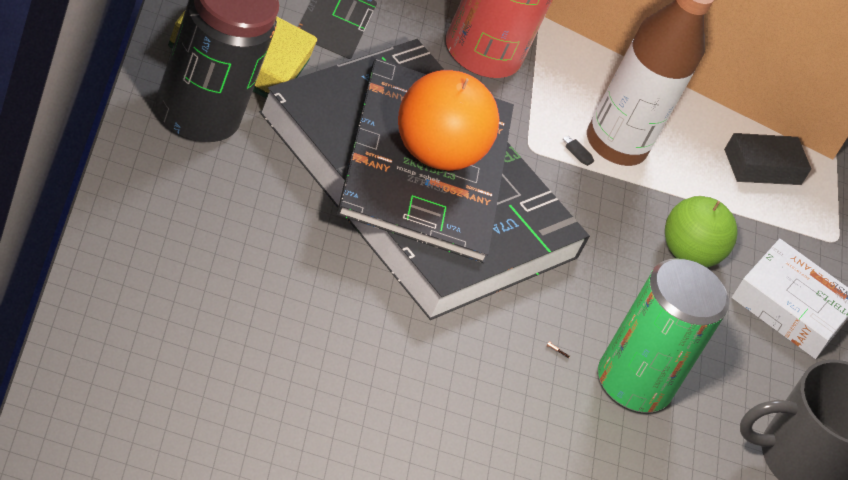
Could you work out the distance between the box at (795,298) and the point at (218,86)?
[a] 0.2 metres
[b] 0.5 metres
[b] 0.5 metres
What depth does the camera see the plug at (578,151) at?
[a] 0.5 metres
[b] 2.1 metres
[c] 1.1 metres
[d] 4.2 metres
[b] 2.1 metres
How distant is the bottle at (649,82) from the mug at (800,431)?
[a] 0.1 metres
[b] 0.3 metres
[c] 0.2 metres
[b] 0.3 metres
Depth reading at the bottle at (649,82)?
[a] 1.1 metres
[b] 2.1 metres
[b] 2.1 metres
Estimate how far the point at (61,423) lies from the plug at (578,151) in the physical scene.
[a] 0.3 metres
[b] 2.7 metres
[c] 1.2 metres
[d] 0.6 metres
[d] 0.6 metres
